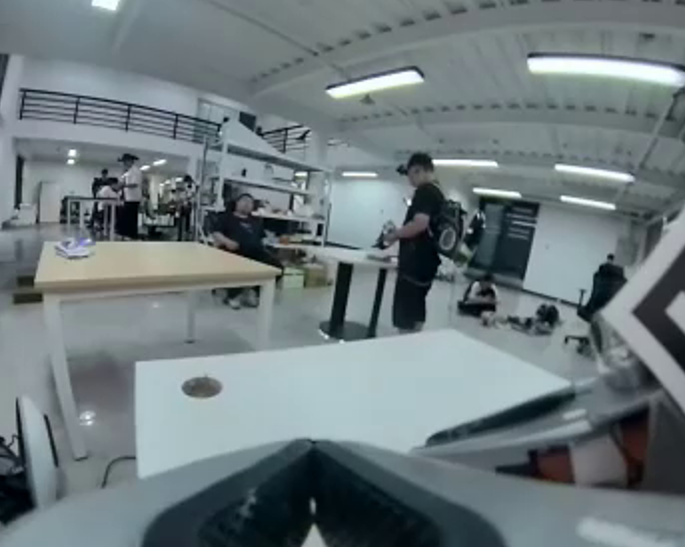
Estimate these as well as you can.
[request] Length of the straight line joining the surface at <248, 374> and the surface at <436, 356>? Reply in plain English.
[reply] Around 40 cm, point to point.
[request] Next, the distance between the surface at <318, 124> and the surface at <502, 88>. Reply in plain English.
[reply] Around 253 cm.
[request] Can you tell how far the surface at <502, 88> is from the camera? Reply in plain English.
[reply] About 289 cm.
[request] Looking at this photo, what's the depth of the surface at <436, 356>? Reply in plain English.
[reply] It's about 62 cm away.
[request] Which sits in front relative to the camera, the surface at <180, 328> or the surface at <318, 124>? Reply in plain English.
[reply] That's the surface at <180, 328>.
[request] Depth reading at the surface at <248, 374>? Reply in plain English.
[reply] Roughly 43 cm from the viewpoint.
[request] what is the distance from camera to the surface at <496, 132> minus the distance to the surface at <236, 80>
Reply in plain English.
[reply] I'd say 71 cm.
